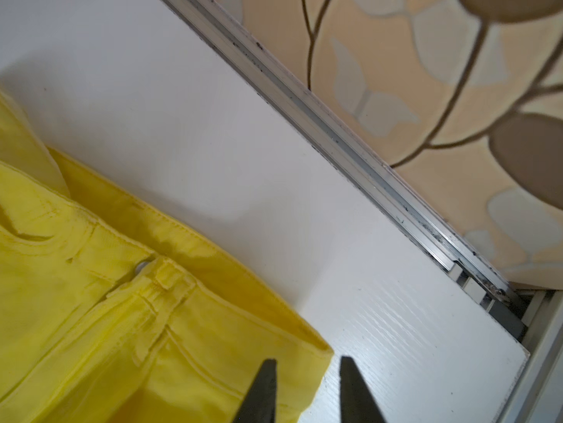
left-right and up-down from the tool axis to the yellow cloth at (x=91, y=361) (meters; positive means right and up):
[-0.13, -0.05]
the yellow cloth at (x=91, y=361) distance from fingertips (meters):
0.15
